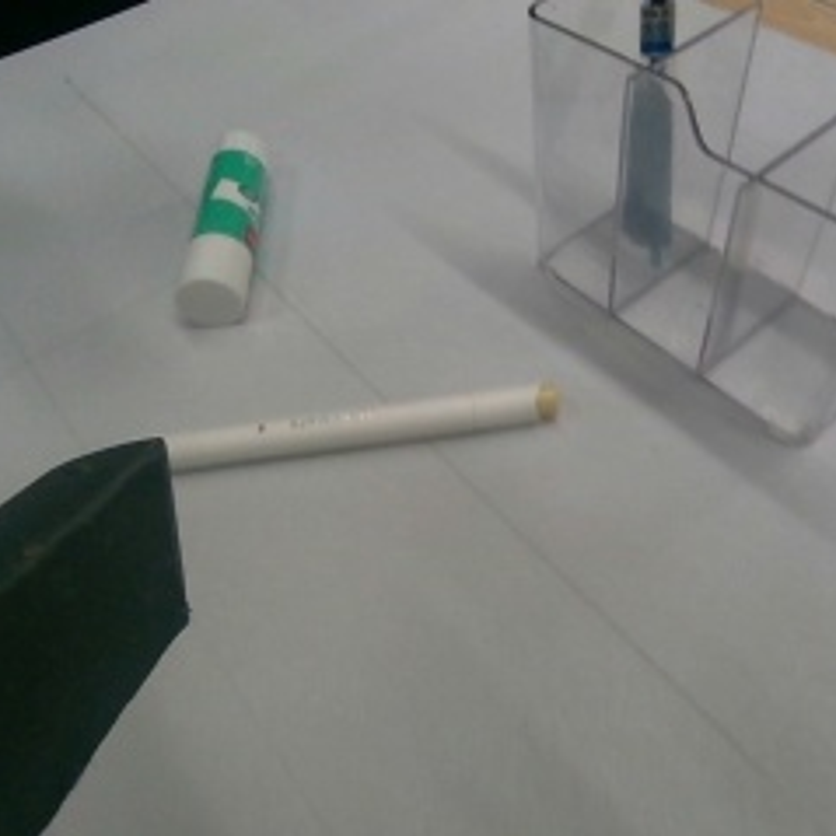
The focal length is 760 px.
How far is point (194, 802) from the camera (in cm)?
19.4
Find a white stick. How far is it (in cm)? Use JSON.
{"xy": [519, 407], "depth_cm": 25.6}
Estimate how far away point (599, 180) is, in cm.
24.2
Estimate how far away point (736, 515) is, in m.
0.231
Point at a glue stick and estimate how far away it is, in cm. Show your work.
Pixel: (232, 201)
Opposite edges: (196, 223), (261, 236)
Size in the image = √((261 - 196)² + (236 - 223)²) = 66 px
Actual size ≈ 2.5 cm
Depth = focal length × actual size / size in the image = 760 × 2.5 / 66 = 28.8 cm
